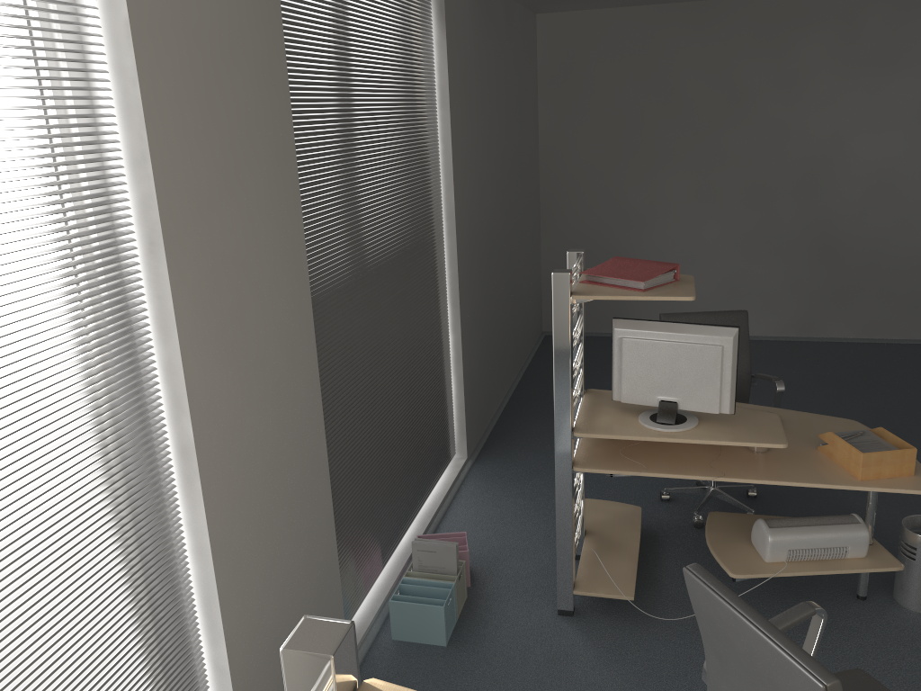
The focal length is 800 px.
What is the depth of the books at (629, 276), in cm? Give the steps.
Opposite edges: (587, 269), (679, 279)
Actual size ≈ 38.4 cm
Size in pixels = √((679 - 587)² + (279 - 269)²) = 93 px
Depth = focal length × actual size / size in pixels = 800 × 38.4 / 93 = 330.3 cm
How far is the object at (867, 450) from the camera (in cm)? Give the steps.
Opposite edges: (825, 454), (914, 447)
Actual size ≈ 36.7 cm
Size in pixels = √((914 - 825)² + (454 - 447)²) = 89 px
Depth = focal length × actual size / size in pixels = 800 × 36.7 / 89 = 329.9 cm
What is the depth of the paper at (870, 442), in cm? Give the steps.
Opposite edges: (835, 433), (898, 449)
Actual size ≈ 26.3 cm
Size in pixels = √((898 - 835)² + (449 - 433)²) = 65 px
Depth = focal length × actual size / size in pixels = 800 × 26.3 / 65 = 323.7 cm
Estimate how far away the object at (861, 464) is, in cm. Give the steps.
Opposite edges: (819, 450), (916, 454)
Actual size ≈ 39.9 cm
Size in pixels = √((916 - 819)² + (454 - 450)²) = 97 px
Depth = focal length × actual size / size in pixels = 800 × 39.9 / 97 = 329.1 cm
